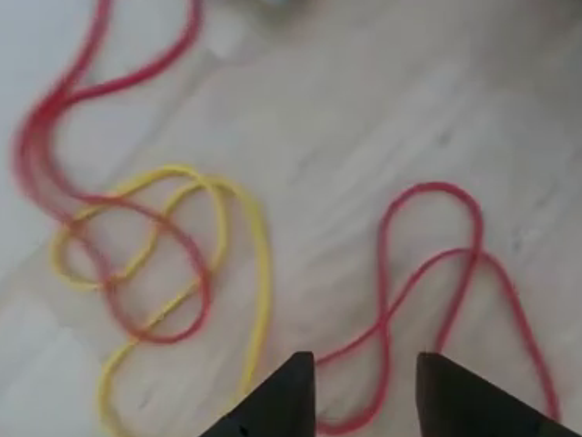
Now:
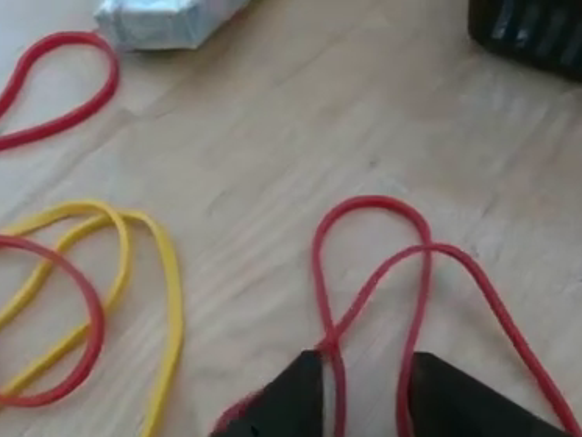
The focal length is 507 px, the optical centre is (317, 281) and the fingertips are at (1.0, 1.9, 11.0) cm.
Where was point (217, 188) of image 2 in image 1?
[298, 152]
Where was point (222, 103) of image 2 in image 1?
[306, 50]
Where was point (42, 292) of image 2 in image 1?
[159, 247]
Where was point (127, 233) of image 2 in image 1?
[219, 199]
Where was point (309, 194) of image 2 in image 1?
[384, 165]
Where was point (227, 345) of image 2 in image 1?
[306, 305]
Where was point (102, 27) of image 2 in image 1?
out of view
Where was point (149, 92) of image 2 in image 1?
[232, 29]
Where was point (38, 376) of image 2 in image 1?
[165, 318]
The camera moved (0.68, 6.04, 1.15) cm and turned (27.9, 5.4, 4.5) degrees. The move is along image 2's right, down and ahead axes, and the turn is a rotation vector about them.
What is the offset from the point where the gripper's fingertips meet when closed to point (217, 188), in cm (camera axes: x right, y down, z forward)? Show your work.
Same point in image 1: (298, 152)
Lens distortion: small
With the camera's turn undone = (298, 152) rotated by (-27.9, -5.4, -4.5) degrees = (249, 408)
Parallax in y = 408 - 188 = 220 px
Pixels from centre = 408 - 281 = 127 px
Depth = (focal length × move down - pixels from centre × move ahead) / parallax = (507 × 6.04 - 127 × 1.15) / 220 = (3062.28 - 146.05) / 220 = 2916.23 / 220 = 13.3 cm
Right of the camera = (x - centre x) × depth / focal length = (217 - 317) × 13.3 / 507 = -2.6 cm
Down from the camera = (y - centre y) × depth / focal length = (188 - 281) × 13.3 / 507 = -2.4 cm
Offset = (right, down, depth) - fingertips = (-2.6, -2.4, 13.3) - (1.0, 1.9, 11.0) = (-3.6, -4.3, 2.3) cm
Would the fingertips close on that exact spot? no
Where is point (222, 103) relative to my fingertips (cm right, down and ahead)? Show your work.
Same point in image 1: (306, 50)
Lens distortion: small
With the camera's turn undone = (306, 50) rotated by (-27.9, -5.4, -4.5) degrees = (253, 314)
Parallax in y = 314 - 103 = 211 px
Pixels from centre = 314 - 281 = 33 px
Depth = (focal length × move down - pixels from centre × move ahead) / parallax = (507 × 6.04 - 33 × 1.15) / 211 = (3062.28 - 37.95) / 211 = 3024.33 / 211 = 14.3 cm
Right of the camera = (x - centre x) × depth / focal length = (222 - 317) × 14.3 / 507 = -2.7 cm
Down from the camera = (y - centre y) × depth / focal length = (103 - 281) × 14.3 / 507 = -5.0 cm
Offset = (right, down, depth) - fingertips = (-2.7, -5.0, 14.3) - (1.0, 1.9, 11.0) = (-3.7, -6.9, 3.3) cm
Would the fingertips close on that exact spot? no
